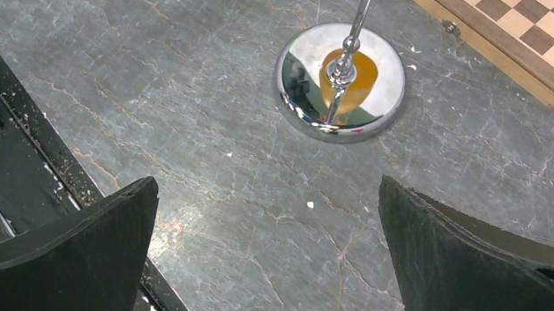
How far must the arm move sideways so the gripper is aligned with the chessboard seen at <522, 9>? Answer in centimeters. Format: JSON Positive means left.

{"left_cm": -29.4}

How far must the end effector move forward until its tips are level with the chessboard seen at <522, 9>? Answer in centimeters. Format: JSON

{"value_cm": 31.4}

